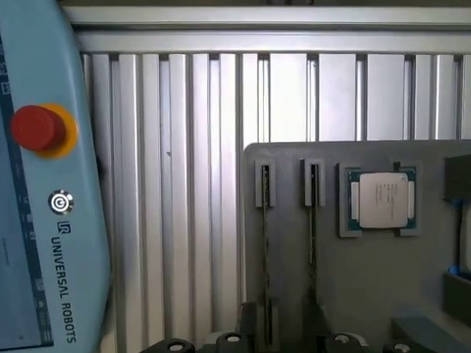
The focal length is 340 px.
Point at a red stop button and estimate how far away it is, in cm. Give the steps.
Pixel: (38, 129)
Edges: (38, 106), (38, 150)
Size in pixels = 150 - 106 = 44 px
True size ≈ 2.8 cm
Depth = focal length · true size / size in pixels = 340 · 2.8 / 44 = 21.6 cm
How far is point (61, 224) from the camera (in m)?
0.239
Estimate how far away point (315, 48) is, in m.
0.274
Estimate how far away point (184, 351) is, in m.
0.096
